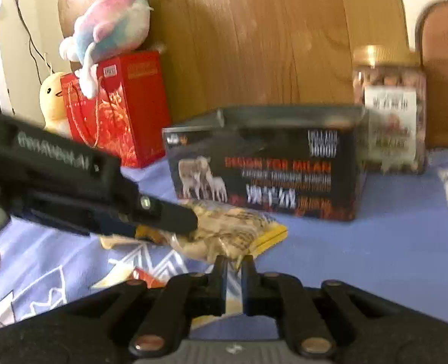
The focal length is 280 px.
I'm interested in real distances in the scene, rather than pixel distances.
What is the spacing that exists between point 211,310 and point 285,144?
16.5 cm

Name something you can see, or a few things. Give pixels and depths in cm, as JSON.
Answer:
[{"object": "nut jar", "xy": [390, 110], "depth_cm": 27.1}, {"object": "red box", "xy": [119, 106], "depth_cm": 43.1}, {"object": "soft toy", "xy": [107, 27], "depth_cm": 36.9}, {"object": "blue cloth", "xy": [373, 247], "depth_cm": 18.2}, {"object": "black box", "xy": [266, 167], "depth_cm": 24.4}]

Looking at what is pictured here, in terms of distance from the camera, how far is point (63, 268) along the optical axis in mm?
226

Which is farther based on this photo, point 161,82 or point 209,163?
point 161,82

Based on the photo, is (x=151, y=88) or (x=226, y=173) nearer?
(x=226, y=173)

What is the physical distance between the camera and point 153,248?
0.775ft

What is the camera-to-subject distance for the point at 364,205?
24.2 cm

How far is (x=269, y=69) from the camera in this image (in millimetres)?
422

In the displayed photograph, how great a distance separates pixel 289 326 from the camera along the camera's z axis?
5.9 centimetres

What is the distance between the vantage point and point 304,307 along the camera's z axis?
0.227ft

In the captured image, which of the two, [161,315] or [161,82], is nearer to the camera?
[161,315]

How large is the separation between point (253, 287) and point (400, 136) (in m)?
0.277

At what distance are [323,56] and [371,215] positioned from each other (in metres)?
0.262

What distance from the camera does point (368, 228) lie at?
0.209 meters

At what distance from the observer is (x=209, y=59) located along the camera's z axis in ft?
1.510

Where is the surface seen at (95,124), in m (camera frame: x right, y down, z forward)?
(-0.238, -0.107, 0.479)

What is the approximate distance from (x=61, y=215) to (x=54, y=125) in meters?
0.495

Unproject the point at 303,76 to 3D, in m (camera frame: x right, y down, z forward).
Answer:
(0.121, -0.164, 0.402)
